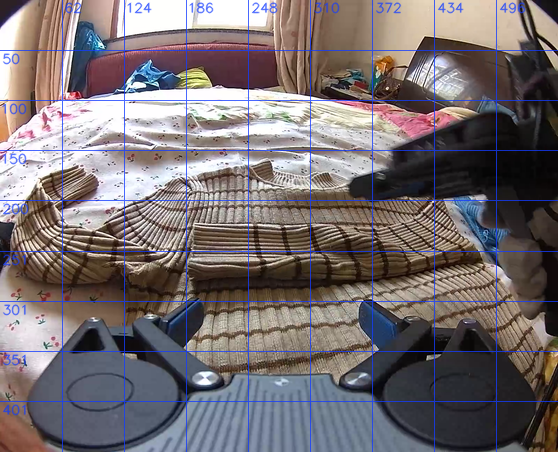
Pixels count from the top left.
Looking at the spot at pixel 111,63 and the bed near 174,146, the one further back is the spot at pixel 111,63.
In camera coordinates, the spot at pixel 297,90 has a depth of 1.8 metres.
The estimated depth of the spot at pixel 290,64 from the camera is 1.7 metres.
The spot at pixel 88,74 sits 1.3 metres from the camera.
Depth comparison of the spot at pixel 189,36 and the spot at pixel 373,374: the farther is the spot at pixel 189,36.
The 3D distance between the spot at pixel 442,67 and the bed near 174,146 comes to 1.5 metres.
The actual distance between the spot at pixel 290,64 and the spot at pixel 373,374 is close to 2.2 metres.
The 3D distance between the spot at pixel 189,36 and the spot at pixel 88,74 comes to 0.9 metres.
